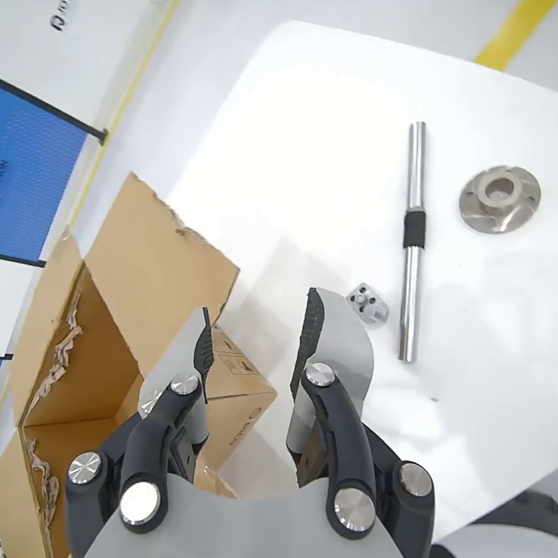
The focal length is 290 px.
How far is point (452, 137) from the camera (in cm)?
25.3
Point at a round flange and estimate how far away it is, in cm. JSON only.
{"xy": [500, 200], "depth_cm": 21.0}
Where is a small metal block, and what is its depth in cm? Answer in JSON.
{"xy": [367, 305], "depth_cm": 28.6}
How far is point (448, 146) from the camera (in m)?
0.255
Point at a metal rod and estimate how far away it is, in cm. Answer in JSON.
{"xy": [412, 195], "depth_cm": 26.1}
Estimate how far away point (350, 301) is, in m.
0.297
